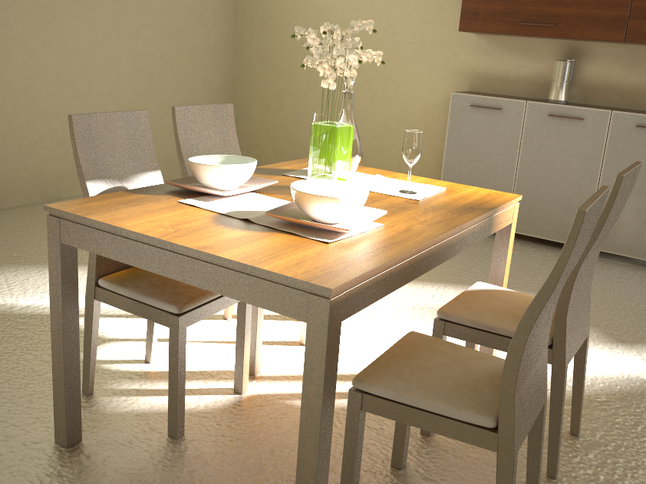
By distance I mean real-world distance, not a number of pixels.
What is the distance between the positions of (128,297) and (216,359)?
0.67 metres

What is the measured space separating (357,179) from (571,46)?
2.94 meters

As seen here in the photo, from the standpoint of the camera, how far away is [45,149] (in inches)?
196

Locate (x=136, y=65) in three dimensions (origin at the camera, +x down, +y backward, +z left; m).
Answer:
(-1.42, -5.51, 1.50)

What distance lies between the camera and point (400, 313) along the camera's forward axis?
137 inches

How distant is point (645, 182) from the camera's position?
445cm

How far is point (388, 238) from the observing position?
1927mm

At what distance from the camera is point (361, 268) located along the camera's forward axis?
65.4 inches

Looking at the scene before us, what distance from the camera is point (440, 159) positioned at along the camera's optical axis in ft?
18.3

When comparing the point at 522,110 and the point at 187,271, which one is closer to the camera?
the point at 187,271

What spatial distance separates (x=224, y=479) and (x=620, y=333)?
226cm

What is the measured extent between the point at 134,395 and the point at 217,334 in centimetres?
61

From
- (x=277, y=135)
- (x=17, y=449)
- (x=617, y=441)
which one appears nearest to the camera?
(x=17, y=449)

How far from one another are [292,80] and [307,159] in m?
3.33

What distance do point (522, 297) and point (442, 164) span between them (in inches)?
128

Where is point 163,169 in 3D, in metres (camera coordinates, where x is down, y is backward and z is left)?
(-0.64, -6.01, 1.40)

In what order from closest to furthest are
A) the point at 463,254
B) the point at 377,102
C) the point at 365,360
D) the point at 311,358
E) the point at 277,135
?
the point at 311,358
the point at 365,360
the point at 463,254
the point at 377,102
the point at 277,135

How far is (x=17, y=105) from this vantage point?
472cm

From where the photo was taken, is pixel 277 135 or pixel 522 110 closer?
pixel 522 110

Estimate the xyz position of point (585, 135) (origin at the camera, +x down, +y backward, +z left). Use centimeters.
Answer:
(-73, -460, -180)

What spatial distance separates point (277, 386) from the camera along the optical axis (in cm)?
268

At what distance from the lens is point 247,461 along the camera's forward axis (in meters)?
2.21

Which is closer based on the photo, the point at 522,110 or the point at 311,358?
the point at 311,358
